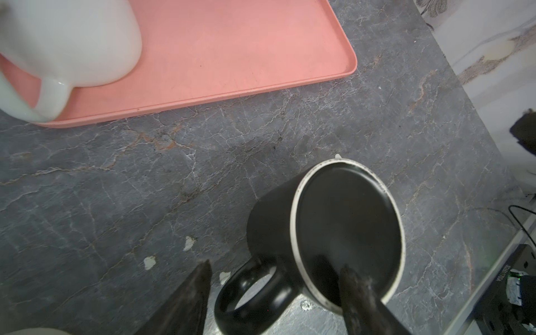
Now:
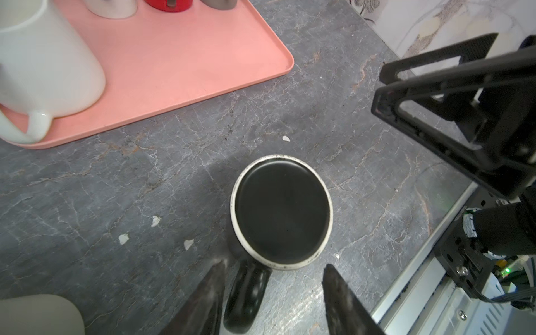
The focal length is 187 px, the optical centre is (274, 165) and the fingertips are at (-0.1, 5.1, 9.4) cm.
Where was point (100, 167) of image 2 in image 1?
[126, 163]
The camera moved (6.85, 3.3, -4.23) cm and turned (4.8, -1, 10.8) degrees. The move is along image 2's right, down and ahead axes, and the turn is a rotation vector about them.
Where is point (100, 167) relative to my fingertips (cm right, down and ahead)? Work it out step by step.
Match in image 1: (126, 163)
Lens distortion: small
Without the rotation = (126, 163) rotated by (-4.8, 1, -10.8) degrees = (134, 206)
Shift in y = 206 - 167 = 39 px
Pixels from centre = 206 - 165 = 41 px
Depth = (focal length * move down - pixels from centre * move ahead) / shift = (187 * 3.3 - 41 * (-4.23)) / 39 = (617.1 - (-173.43)) / 39 = 790.53 / 39 = 20.3 cm
Right of the camera = (x - centre x) * depth / focal length = (100 - 274) * 20.3 / 187 = -18.9 cm
Down from the camera = (y - centre y) * depth / focal length = (167 - 165) * 20.3 / 187 = 0.2 cm
Offset = (right, down, depth) - fingertips = (-18.9, 0.2, 20.3) - (-0.1, 5.1, 9.4) = (-18.8, -4.9, 10.9) cm
Between the fingers? no
